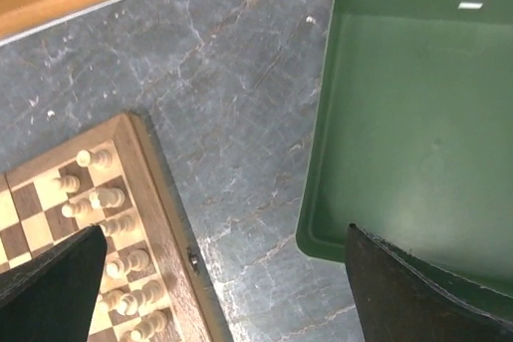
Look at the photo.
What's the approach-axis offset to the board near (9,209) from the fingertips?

About 6.5 inches along the axis.

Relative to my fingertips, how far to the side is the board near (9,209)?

Best guess: 8.2 inches to the left.

